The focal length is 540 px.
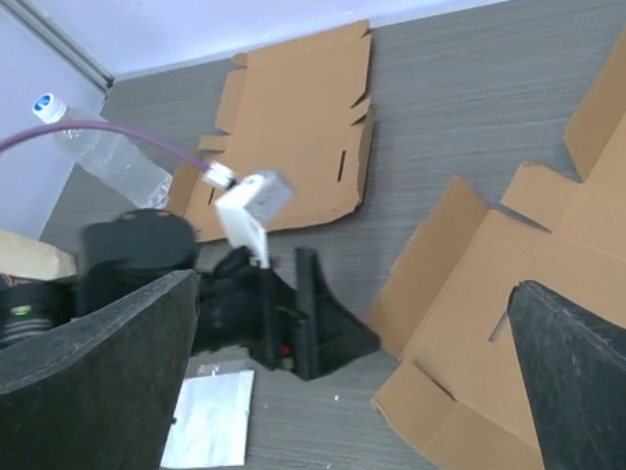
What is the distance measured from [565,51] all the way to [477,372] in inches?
14.64

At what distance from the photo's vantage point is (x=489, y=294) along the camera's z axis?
19.79 inches

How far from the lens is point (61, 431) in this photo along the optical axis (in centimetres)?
8.7

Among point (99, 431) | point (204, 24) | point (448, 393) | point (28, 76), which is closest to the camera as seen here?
point (99, 431)

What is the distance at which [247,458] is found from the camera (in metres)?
0.55

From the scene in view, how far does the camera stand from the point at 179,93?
912 mm

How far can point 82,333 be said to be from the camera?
102 mm

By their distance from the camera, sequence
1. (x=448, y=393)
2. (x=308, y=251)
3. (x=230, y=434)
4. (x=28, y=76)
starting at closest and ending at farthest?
(x=308, y=251), (x=448, y=393), (x=230, y=434), (x=28, y=76)

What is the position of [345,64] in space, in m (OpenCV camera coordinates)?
(0.046, -0.236, 0.743)

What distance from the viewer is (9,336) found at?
1.155 feet

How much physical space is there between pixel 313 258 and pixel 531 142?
0.969ft

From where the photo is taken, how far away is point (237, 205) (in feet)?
1.35

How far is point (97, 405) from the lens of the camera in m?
0.10

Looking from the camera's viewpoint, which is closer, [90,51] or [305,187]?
[305,187]

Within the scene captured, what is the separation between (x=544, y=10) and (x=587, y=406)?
650mm

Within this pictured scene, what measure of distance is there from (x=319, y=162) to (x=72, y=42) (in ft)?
2.00

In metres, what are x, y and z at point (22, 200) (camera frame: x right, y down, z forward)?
(-0.486, -0.059, 0.953)

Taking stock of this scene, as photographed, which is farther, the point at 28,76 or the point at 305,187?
the point at 28,76

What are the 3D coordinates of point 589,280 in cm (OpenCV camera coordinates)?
(24.7, 4.1, 46.3)

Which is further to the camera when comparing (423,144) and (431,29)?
(431,29)

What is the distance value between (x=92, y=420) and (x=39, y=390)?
1.9cm

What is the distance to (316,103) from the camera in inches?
28.97

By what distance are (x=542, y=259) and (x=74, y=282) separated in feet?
1.29
